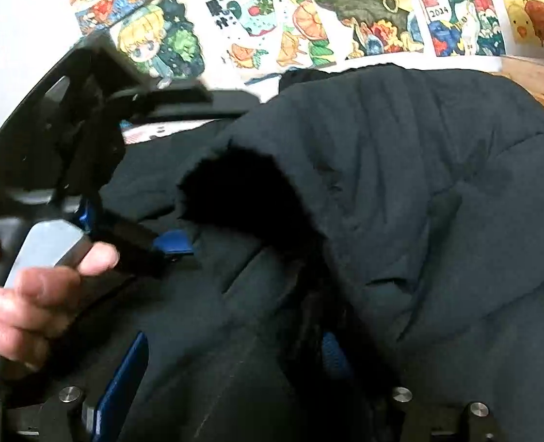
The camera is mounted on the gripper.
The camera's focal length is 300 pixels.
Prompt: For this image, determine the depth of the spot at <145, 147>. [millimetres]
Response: The camera is 483 mm from the spot at <145, 147>.

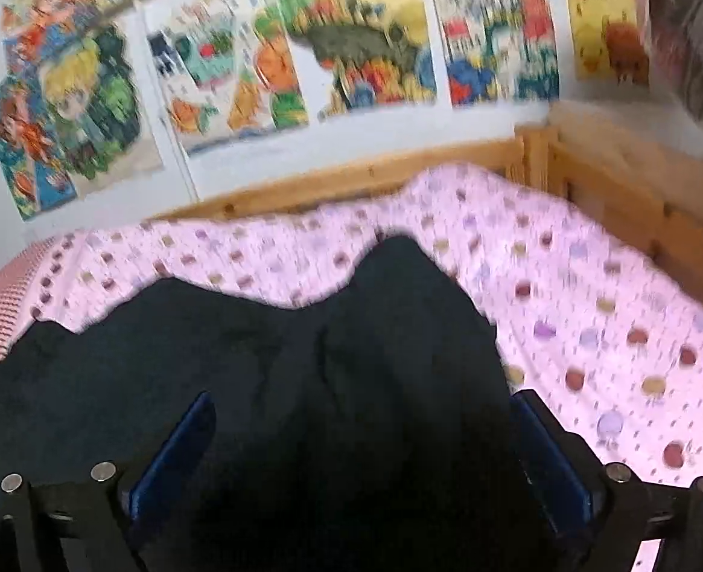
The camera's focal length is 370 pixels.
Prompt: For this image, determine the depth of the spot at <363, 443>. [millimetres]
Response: The camera is 166 mm from the spot at <363, 443>.

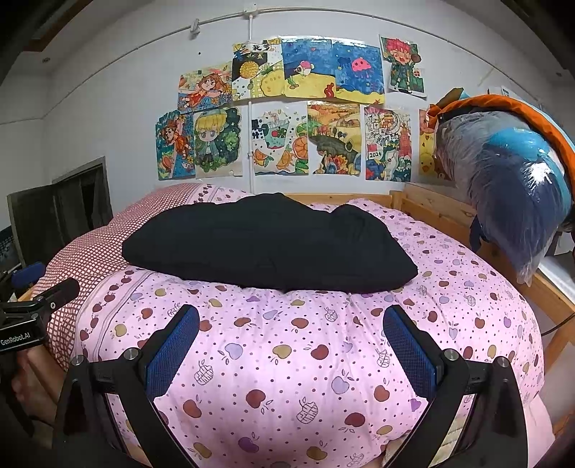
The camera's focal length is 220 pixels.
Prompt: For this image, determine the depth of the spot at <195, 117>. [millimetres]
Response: The camera is 923 mm from the spot at <195, 117>.

